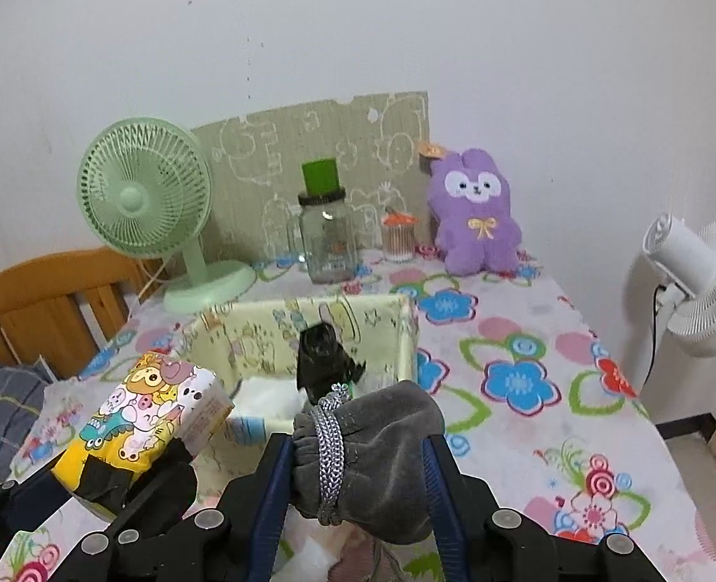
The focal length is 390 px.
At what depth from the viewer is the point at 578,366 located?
362mm

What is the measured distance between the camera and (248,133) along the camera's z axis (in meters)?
0.642

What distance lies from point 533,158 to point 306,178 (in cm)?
40.8

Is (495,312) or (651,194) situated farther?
(651,194)

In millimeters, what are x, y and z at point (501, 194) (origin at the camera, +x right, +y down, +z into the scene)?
(226, -159, 576)

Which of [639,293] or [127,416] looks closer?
[127,416]

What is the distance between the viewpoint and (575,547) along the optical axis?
61 millimetres

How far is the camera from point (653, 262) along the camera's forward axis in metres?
0.559

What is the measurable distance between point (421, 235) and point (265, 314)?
43.4 cm

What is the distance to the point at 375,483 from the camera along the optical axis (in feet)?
0.346

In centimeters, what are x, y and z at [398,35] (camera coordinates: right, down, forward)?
(6.7, -43.8, 55.3)

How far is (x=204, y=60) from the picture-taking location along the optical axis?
57.4 centimetres

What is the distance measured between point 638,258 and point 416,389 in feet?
2.719

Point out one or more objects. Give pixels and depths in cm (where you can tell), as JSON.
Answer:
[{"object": "pack", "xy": [139, 413], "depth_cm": 13.2}, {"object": "grey drawstring pouch", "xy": [379, 464], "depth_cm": 10.9}, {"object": "white fan", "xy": [707, 287]}, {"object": "box", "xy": [259, 331], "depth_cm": 36.1}, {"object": "floral tablecloth", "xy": [537, 420], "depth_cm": 30.7}]

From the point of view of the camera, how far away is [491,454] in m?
0.283

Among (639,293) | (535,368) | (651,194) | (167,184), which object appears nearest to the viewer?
(535,368)

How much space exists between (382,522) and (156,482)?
0.080 m

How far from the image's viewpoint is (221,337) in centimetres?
36.3
